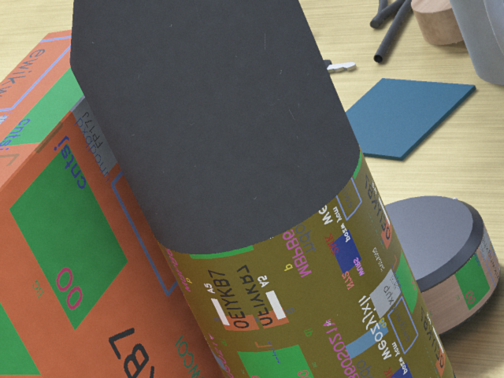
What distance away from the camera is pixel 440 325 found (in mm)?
800

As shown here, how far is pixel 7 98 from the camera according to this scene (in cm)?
68.2

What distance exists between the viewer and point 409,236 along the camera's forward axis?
826 mm

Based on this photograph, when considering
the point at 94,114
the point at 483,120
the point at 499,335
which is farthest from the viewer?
the point at 483,120

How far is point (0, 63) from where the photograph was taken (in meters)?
1.339

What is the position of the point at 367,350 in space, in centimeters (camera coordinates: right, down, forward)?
(4.5, 6.3, 66.1)

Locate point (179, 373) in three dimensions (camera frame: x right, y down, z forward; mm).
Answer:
(-29, 75, 695)

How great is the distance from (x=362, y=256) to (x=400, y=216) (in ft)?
0.646

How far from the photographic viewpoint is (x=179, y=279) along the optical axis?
2.184 feet

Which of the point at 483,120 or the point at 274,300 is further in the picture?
the point at 483,120

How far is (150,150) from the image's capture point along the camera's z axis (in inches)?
24.32

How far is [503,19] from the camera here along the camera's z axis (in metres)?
0.925

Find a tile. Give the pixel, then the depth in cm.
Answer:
(402,114), 100.4 cm

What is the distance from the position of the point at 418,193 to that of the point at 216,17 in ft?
1.158

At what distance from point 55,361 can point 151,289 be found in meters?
0.065

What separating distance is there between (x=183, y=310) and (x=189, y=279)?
4.7 cm

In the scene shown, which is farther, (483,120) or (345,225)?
(483,120)

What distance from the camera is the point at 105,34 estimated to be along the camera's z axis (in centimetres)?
60.4
